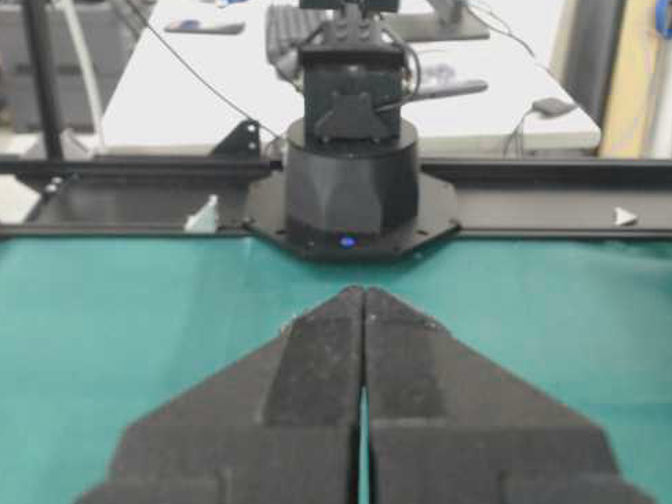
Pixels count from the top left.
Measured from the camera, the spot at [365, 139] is 77.3 centimeters away.
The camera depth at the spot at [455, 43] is 153.9 centimeters.
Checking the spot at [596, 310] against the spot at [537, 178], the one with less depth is the spot at [596, 310].
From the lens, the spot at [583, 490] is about 8.1 centimeters away.
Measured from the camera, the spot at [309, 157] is 76.1 centimeters away.
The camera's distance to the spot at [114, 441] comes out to 56.8 centimeters.
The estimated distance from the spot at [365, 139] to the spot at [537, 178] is 25.6 centimeters.
